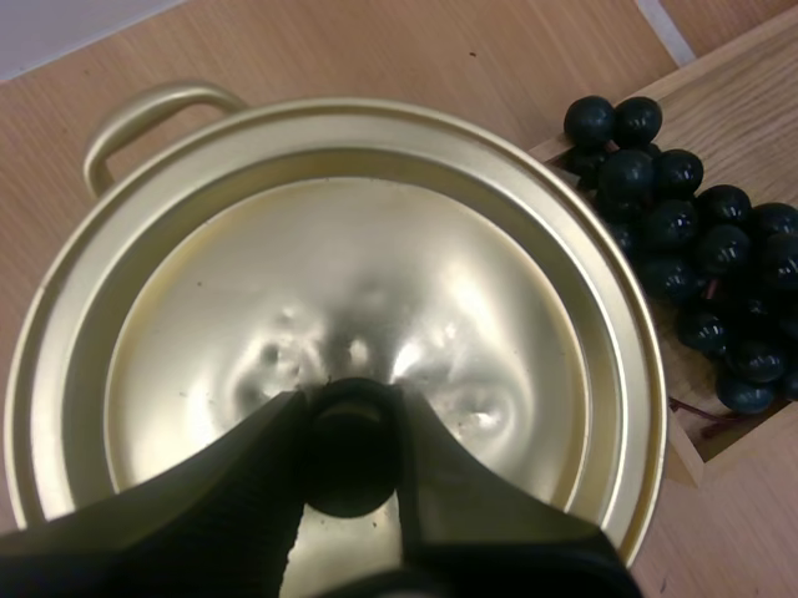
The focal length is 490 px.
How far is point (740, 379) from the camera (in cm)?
19.9
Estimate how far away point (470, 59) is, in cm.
23.9
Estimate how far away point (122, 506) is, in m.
0.067
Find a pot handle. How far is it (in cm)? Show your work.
Pixel: (151, 112)
Edges: (82, 167), (217, 86)
Span in the image = sqrt((217 - 82)**2 + (167 - 86)**2) = 157 px
Physical span ~ 4.2 cm
Distance = focal length * physical span / span in the image = 490 * 4.2 / 157 = 13.1 cm
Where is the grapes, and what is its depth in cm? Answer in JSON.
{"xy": [698, 262], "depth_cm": 18.8}
